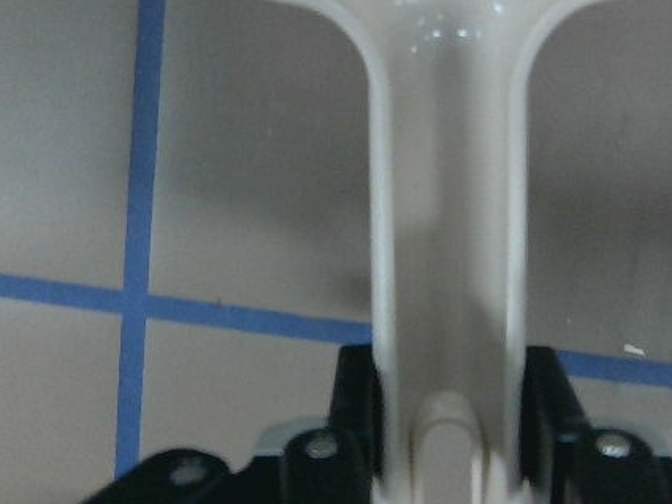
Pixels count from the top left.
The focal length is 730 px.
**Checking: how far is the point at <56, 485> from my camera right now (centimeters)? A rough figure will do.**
32 cm

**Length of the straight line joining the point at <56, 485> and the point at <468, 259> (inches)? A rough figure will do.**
9 in

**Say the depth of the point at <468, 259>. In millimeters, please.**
154 mm

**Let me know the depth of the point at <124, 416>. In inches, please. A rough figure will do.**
12 in

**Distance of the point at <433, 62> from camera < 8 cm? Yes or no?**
No

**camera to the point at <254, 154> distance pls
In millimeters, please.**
289 mm

